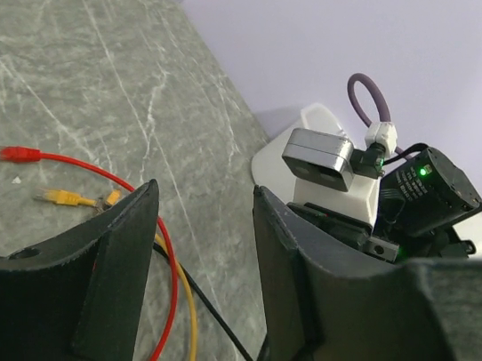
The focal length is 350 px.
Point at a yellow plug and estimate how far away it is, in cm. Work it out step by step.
Pixel: (60, 196)
Edge pixels: (37, 194), (95, 201)
Size in the image = √((95 - 37)² + (201 - 194)²) = 58 px
True size ≈ 5.7 cm
Distance from the camera = focal length · true size / size in the image = 350 · 5.7 / 58 = 34.4 cm
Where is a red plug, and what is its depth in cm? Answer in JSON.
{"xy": [15, 154], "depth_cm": 31.8}
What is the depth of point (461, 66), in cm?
67.5
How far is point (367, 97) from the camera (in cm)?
75.3
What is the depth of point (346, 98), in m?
0.779
